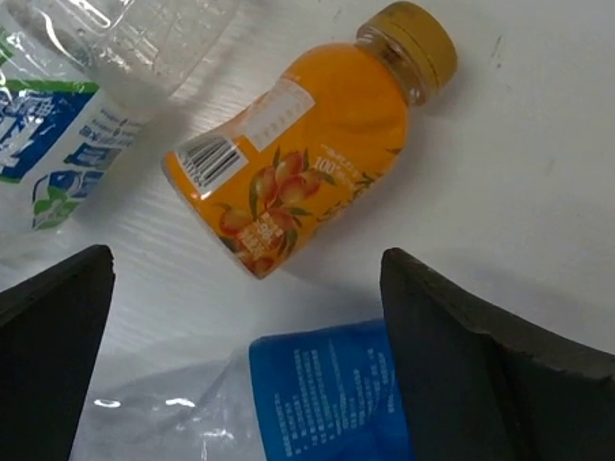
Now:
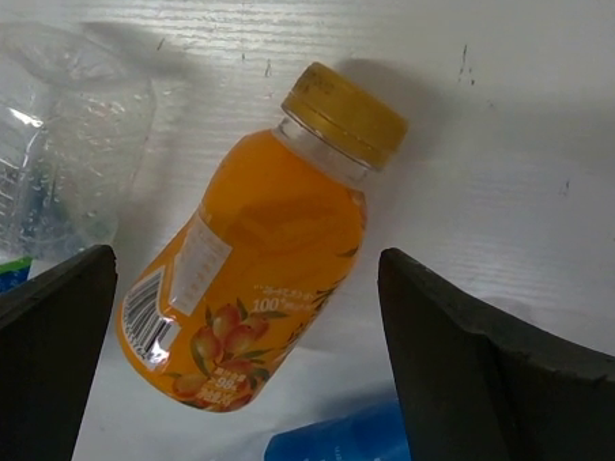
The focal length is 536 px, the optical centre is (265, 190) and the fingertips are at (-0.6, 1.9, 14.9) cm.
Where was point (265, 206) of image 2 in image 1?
[346, 82]
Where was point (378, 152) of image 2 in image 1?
[435, 77]
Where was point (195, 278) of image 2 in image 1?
[276, 119]
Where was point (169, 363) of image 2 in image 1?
[225, 193]
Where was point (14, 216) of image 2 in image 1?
[102, 38]
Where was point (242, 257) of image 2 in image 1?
[318, 117]
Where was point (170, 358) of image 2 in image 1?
[228, 188]
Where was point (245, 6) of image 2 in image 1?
out of view
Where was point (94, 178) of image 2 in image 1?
[168, 48]
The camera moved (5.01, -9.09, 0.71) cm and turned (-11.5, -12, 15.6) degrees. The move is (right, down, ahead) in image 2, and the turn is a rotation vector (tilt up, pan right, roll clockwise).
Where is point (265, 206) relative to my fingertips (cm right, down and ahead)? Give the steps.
Same point in image 1: (346, 82)
Lens distortion: small
With the camera's turn undone = (346, 82) rotated by (11.5, 12, -15.6) degrees = (423, -81)
Disparity in y = -81 − 206 = -287 px
Pixels from centre = -81 − 190 = -271 px
Depth = (focal length × move down − pixels from centre × move ahead) / disparity = (536 × (-9.09) − (-271) × 0.71) / (-287) = (-4872.24 − (-192.41)) / (-287) = -4679.83 / (-287) = 16.3 cm
Right of the camera = (x − centre x) × depth / focal length = (265 − 265) × 16.3 / 536 = 0.0 cm
Down from the camera = (y − centre y) × depth / focal length = (206 − 190) × 16.3 / 536 = 0.5 cm
From the fingertips = (right, down, depth) − fingertips = (0.0, 0.5, 16.3) − (-0.6, 1.9, 14.9) = (0.6, -1.4, 1.4) cm
Between the fingers? no
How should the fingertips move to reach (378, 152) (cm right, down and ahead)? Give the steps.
Same point in image 1: (435, 77)
Lens distortion: small
With the camera's turn undone = (435, 77) rotated by (11.5, 12, -15.6) degrees = (527, -125)
Disparity in y = -125 − 152 = -277 px
Pixels from centre = -125 − 190 = -315 px
Depth = (focal length × move down − pixels from centre × move ahead) / disparity = (536 × (-9.09) − (-315) × 0.71) / (-277) = (-4872.24 − (-223.65)) / (-277) = -4648.59 / (-277) = 16.8 cm
Right of the camera = (x − centre x) × depth / focal length = (378 − 265) × 16.8 / 536 = 3.5 cm
Down from the camera = (y − centre y) × depth / focal length = (152 − 190) × 16.8 / 536 = -1.2 cm
From the fingertips = (right, down, depth) − fingertips = (3.5, -1.2, 16.8) − (-0.6, 1.9, 14.9) = (4.1, -3.1, 1.9) cm
Between the fingers? no
